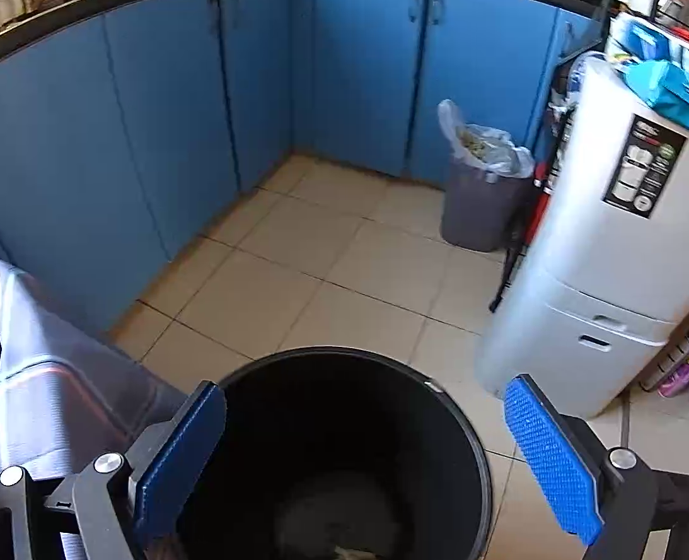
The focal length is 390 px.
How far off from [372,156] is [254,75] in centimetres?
51.6

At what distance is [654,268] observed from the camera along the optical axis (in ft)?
1.467

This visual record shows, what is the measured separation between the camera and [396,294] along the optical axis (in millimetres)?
1038

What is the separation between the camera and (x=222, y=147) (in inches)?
42.08

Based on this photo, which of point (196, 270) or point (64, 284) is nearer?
point (64, 284)

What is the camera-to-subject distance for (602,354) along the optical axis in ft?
1.999

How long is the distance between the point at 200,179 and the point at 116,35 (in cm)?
50.9

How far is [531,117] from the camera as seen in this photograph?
3.293 feet

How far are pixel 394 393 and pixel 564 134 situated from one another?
23.01 inches

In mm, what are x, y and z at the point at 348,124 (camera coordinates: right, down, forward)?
(9, -550, 1299)

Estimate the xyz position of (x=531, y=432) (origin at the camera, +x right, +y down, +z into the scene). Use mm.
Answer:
(49, 41, 89)

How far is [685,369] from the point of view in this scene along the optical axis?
663 mm

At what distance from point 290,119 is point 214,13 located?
58.7 centimetres

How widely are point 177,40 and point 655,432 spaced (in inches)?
60.40

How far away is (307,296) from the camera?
1.026 metres

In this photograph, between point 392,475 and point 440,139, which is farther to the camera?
point 440,139

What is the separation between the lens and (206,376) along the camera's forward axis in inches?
33.57

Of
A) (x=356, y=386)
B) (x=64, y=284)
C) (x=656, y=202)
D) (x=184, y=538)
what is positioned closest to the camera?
(x=184, y=538)

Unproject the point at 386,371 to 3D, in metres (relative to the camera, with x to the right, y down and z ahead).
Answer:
(0.031, 0.069, 0.286)

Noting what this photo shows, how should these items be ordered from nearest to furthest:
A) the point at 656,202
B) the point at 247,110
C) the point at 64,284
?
the point at 656,202
the point at 64,284
the point at 247,110

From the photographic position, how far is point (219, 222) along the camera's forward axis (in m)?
1.213

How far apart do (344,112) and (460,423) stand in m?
1.228

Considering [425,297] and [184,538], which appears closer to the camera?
[184,538]
